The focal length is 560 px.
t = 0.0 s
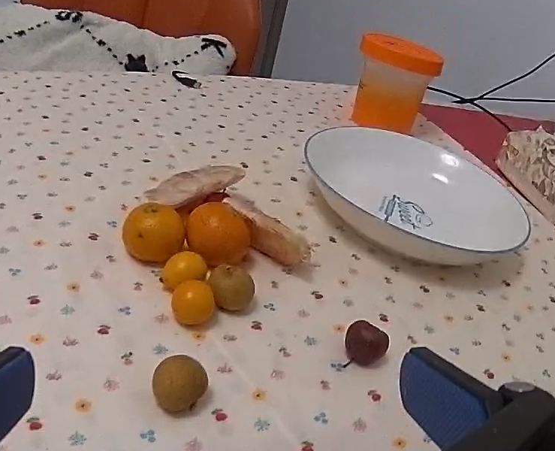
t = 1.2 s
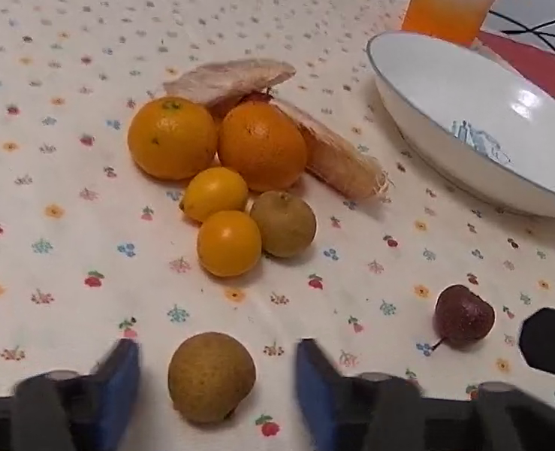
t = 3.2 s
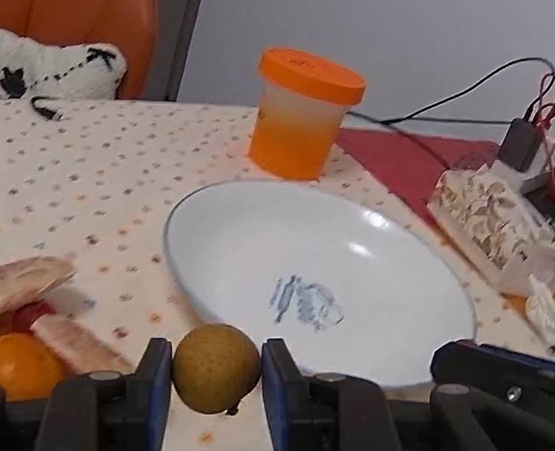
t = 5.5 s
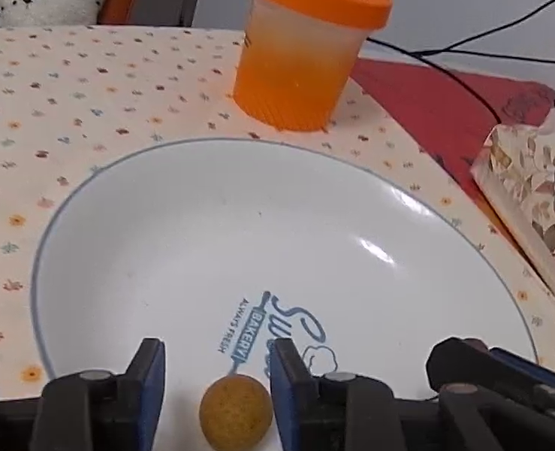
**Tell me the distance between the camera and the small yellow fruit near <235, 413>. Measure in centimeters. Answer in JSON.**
{"estimate_cm": 17.1}

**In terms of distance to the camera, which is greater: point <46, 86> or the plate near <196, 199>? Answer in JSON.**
{"estimate": "point <46, 86>"}

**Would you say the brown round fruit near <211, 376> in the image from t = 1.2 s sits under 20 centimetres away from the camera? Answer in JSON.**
{"estimate": true}

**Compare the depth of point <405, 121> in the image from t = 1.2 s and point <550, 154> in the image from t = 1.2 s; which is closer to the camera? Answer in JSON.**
{"estimate": "point <405, 121> in the image from t = 1.2 s"}

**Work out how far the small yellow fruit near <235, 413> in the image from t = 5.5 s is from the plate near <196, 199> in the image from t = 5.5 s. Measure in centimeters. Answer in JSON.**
{"estimate_cm": 11.4}

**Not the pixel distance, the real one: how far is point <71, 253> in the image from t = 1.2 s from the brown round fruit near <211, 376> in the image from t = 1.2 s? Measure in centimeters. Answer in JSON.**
{"estimate_cm": 7.8}

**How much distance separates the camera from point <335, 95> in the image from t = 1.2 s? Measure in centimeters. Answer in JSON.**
{"estimate_cm": 36.4}

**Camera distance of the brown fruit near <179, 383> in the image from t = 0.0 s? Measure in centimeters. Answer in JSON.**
{"estimate_cm": 24.5}

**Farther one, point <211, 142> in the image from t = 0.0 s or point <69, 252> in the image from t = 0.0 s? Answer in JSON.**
{"estimate": "point <211, 142> in the image from t = 0.0 s"}

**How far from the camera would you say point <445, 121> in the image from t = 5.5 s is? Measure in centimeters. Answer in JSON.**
{"estimate_cm": 48.5}

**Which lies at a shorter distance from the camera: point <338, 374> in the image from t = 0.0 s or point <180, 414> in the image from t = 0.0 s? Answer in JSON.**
{"estimate": "point <180, 414> in the image from t = 0.0 s"}

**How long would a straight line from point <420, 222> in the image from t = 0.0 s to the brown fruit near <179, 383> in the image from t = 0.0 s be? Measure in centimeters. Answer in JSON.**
{"estimate_cm": 28.5}

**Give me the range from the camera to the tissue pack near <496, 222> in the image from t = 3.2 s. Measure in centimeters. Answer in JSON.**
{"estimate_cm": 46.4}

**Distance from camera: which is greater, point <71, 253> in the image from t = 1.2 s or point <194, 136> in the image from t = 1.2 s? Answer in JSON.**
{"estimate": "point <194, 136> in the image from t = 1.2 s"}

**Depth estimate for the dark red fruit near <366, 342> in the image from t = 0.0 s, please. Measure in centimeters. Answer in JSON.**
{"estimate_cm": 30.4}

